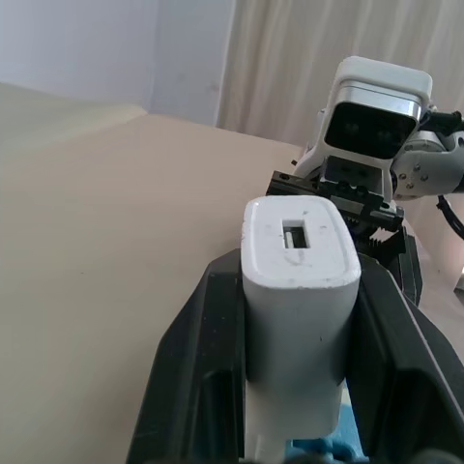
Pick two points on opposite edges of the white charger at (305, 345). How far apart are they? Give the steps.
Actual size ≈ 5.6 cm
Edges: (296, 195), (311, 437)
Apparent size = √((311 - 296)² + (437 - 195)²) = 242 px
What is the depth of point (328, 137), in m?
0.20
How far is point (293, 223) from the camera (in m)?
0.08
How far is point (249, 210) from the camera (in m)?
0.09
